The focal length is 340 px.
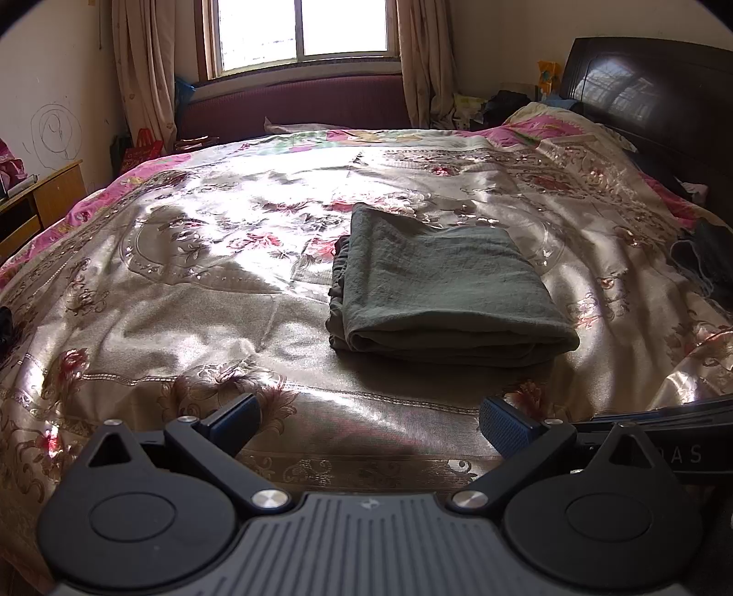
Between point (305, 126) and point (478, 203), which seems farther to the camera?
point (305, 126)

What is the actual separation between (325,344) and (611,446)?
23.3cm

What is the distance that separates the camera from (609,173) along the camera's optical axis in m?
0.653

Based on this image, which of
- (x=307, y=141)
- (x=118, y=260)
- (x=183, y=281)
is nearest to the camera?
(x=183, y=281)

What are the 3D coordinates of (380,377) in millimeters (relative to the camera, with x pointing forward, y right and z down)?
(236, 7, 41)

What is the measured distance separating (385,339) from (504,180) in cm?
63.2

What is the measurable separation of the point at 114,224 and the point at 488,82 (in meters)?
2.395

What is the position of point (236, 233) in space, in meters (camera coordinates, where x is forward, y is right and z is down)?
(0.455, -0.190, -0.122)

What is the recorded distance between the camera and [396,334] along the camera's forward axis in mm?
235

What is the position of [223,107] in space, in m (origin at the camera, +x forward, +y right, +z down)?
(1.888, -1.014, -1.470)

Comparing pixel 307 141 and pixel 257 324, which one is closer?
pixel 257 324

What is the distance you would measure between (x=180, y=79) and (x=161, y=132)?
45.8 centimetres

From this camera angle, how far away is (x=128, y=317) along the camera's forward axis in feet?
1.020

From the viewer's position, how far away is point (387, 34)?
6.057 ft

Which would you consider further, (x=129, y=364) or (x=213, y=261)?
(x=213, y=261)

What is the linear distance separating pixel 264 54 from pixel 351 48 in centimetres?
66.2

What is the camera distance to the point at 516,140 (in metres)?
0.892

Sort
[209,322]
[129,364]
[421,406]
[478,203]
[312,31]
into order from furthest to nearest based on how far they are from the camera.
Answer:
1. [312,31]
2. [478,203]
3. [209,322]
4. [129,364]
5. [421,406]

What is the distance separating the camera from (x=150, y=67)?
151.2 centimetres

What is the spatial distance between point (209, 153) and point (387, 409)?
4.378 feet

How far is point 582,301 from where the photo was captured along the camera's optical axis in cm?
31.1

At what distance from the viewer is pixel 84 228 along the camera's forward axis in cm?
64.4

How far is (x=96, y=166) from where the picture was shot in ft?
5.558
